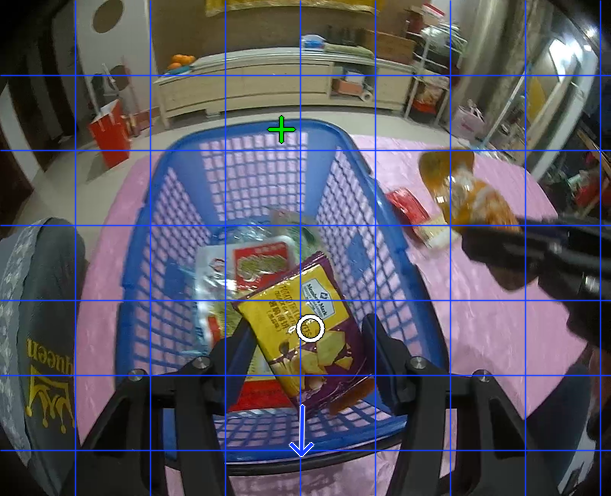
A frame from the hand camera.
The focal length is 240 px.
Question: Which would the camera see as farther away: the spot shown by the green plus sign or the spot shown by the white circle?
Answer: spot shown by the green plus sign

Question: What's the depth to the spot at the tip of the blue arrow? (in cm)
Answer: 7.5

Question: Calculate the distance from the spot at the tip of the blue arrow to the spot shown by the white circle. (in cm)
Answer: 6.1

